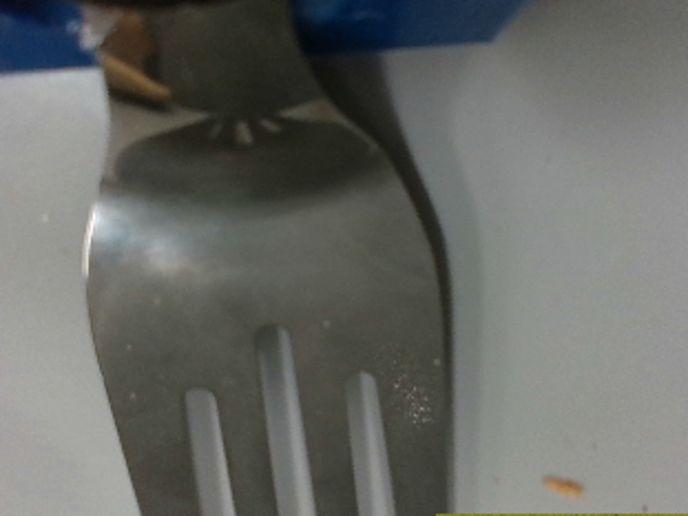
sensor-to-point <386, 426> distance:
9.0 centimetres.
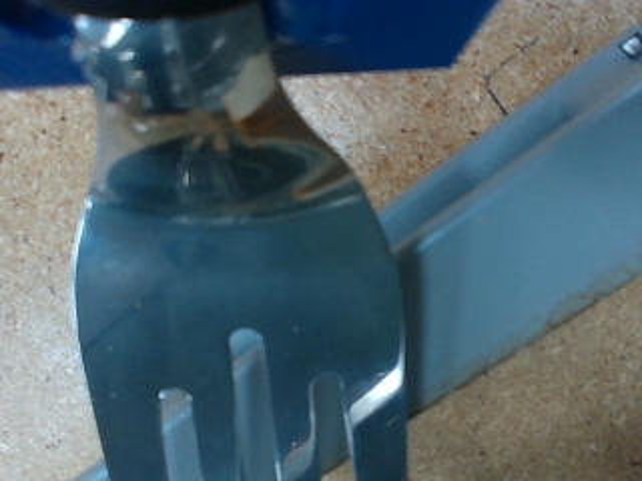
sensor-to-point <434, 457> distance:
16.4 centimetres.
